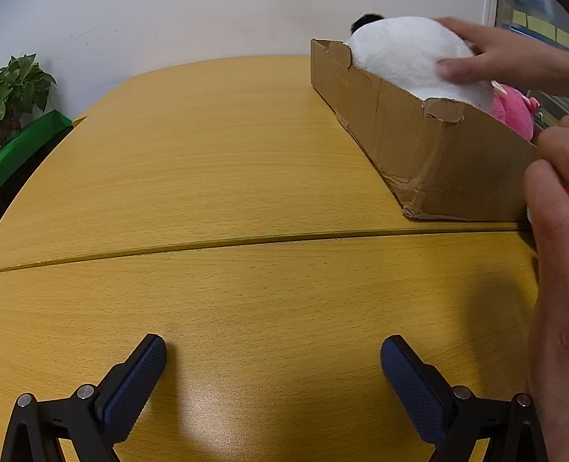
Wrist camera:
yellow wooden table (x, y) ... column 215, row 183
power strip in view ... N.
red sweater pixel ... Red sweater not found.
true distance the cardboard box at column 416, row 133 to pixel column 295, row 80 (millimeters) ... 356
